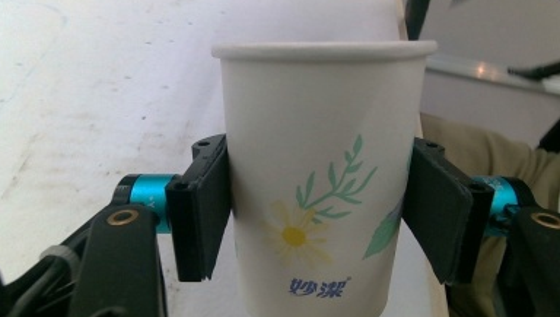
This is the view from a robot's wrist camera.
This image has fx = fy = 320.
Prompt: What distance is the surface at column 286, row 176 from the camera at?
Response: 7.9 centimetres.

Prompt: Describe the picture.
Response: A gripper with two black jaws is holding a cup printed with a flower, leaves and blue Chinese characters, with a pale surface behind it.

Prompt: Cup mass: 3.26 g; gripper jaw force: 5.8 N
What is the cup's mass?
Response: The cup's mass is 3.26 g.

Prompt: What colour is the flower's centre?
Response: The flower's centre is yellow.

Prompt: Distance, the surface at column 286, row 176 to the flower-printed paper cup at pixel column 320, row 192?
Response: 0.9 centimetres.

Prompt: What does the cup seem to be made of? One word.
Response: Paper

